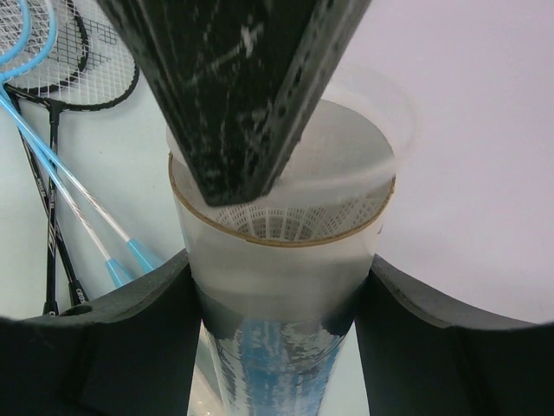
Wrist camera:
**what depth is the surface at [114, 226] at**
The camera is 35.9cm from the surface at [114, 226].

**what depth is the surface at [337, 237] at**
The camera is 8.3cm from the surface at [337, 237].

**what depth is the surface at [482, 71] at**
The camera is 53.1cm from the surface at [482, 71].

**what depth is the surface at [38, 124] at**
The camera is 36.2cm from the surface at [38, 124].

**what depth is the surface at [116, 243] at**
The camera is 36.0cm from the surface at [116, 243].

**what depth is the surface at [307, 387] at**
The camera is 13.6cm from the surface at [307, 387].

